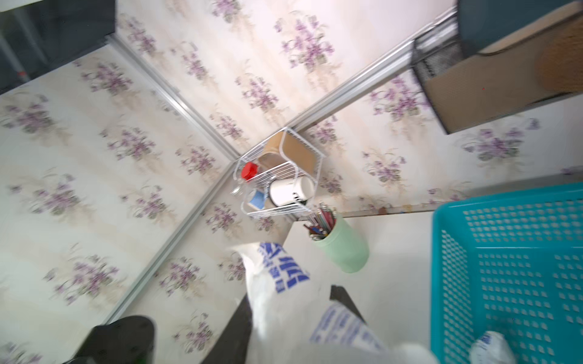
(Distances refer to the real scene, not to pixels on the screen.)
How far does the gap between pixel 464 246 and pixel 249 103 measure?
0.655m

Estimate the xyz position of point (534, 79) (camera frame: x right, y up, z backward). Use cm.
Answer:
(31.5, 12.3, -26.6)

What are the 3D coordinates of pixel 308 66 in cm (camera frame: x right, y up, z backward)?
(3.5, 25.7, -49.2)

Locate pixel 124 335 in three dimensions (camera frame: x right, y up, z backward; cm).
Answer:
(-18.8, -16.0, -22.6)

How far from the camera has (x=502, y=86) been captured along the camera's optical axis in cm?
28.2

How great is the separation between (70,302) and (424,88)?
93.2 centimetres

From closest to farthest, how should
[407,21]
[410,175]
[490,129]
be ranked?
[407,21], [490,129], [410,175]

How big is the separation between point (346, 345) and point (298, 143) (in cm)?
55.0

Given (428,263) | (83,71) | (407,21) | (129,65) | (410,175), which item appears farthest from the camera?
(129,65)

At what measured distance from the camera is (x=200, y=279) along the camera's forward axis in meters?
0.749

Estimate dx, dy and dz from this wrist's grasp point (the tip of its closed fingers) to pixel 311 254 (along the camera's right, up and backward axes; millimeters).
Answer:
(68, -205, -661)

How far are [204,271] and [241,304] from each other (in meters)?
0.795

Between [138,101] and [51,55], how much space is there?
0.205 metres

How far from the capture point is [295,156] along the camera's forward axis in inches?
22.39

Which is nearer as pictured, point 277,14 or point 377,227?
point 277,14

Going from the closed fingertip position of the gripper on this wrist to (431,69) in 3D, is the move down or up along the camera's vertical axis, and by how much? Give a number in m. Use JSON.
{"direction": "up", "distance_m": 0.204}

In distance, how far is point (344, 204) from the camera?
0.789 m

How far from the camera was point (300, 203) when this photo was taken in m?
0.557

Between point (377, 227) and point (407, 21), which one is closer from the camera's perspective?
point (407, 21)

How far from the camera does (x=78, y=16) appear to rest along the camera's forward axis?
54.2 cm

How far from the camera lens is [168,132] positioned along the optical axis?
75.6 cm

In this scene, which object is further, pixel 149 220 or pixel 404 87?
pixel 149 220

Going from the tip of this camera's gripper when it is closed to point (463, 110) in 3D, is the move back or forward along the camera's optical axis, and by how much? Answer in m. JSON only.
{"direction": "forward", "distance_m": 0.224}

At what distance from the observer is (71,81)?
0.611 meters

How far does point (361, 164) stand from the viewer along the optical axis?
24.52 inches

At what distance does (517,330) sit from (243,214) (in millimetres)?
814

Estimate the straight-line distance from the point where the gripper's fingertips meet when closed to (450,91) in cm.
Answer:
36.2
